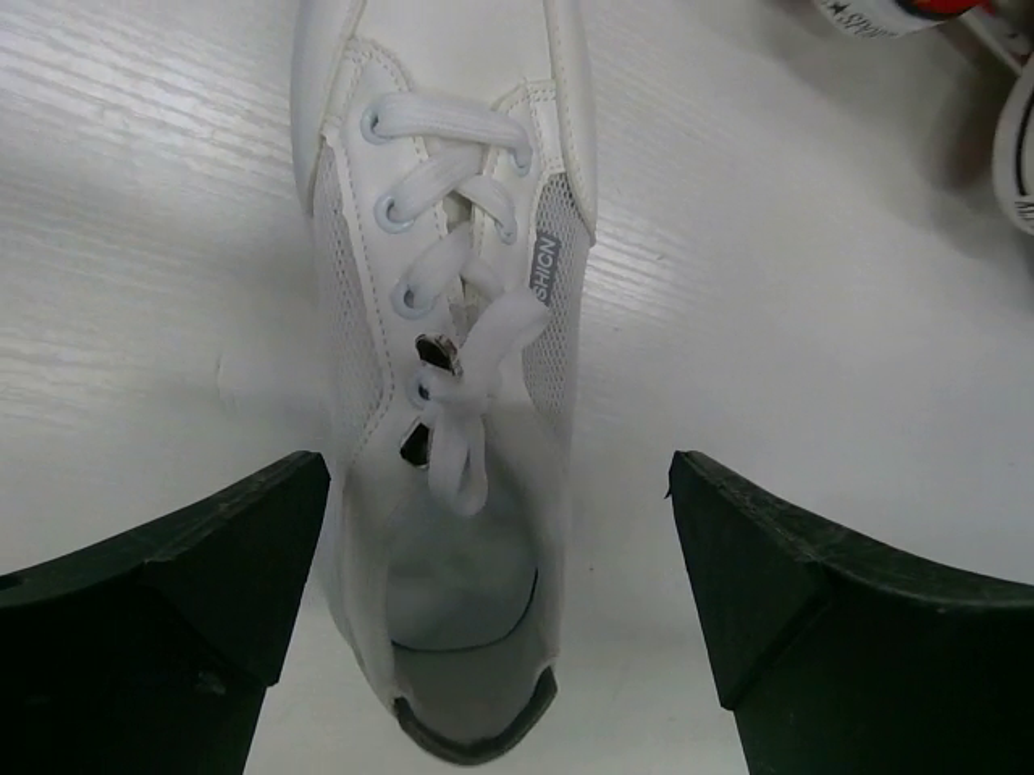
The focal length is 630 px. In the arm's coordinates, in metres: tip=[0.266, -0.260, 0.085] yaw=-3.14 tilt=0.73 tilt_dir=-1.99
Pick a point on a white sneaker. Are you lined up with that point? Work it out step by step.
White sneaker: at (443, 129)
Spot straight below the gripper: (494, 463)
Offset right in the image ~ -0.008 m
Offset up in the image ~ 0.076 m
Image right, in the arm's axes = (cos(yaw), sin(yaw)) = (cos(-3.14), sin(-3.14)) = (-1.000, -0.002)
Image up, in the arm's axes = (-sin(yaw), cos(yaw)) = (0.002, -1.000)
Move = offset right * image right + offset up * image up = -0.008 * (-1.000, -0.002) + 0.076 * (0.002, -1.000) = (0.008, -0.076) m
Target = tip + move = (0.266, -0.260) + (0.008, -0.076) = (0.274, -0.336) m
Distance to move = sqrt(0.008**2 + (-0.076)**2) = 0.076 m
Lined up (within 0.02 m)? 0.076 >= 0.02, so no
